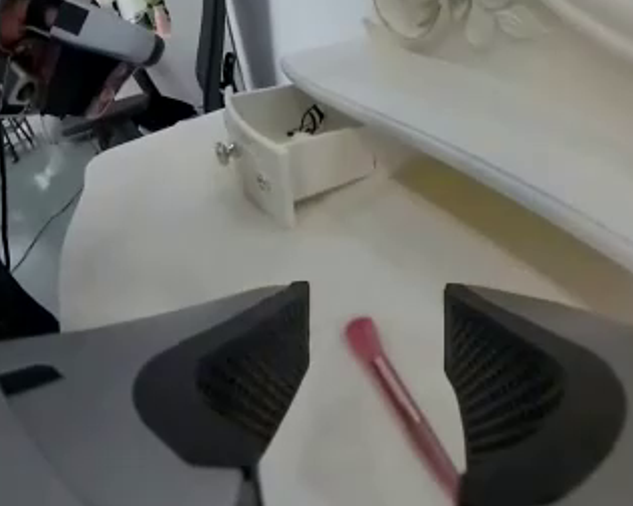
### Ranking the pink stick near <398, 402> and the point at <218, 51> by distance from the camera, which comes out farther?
The point at <218, 51>

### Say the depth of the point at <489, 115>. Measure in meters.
0.175 m

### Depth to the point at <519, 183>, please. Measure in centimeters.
13.3 cm

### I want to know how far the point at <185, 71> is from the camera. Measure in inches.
45.5 in

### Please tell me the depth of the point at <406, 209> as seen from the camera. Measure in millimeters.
258 mm

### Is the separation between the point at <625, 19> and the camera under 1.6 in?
Nope

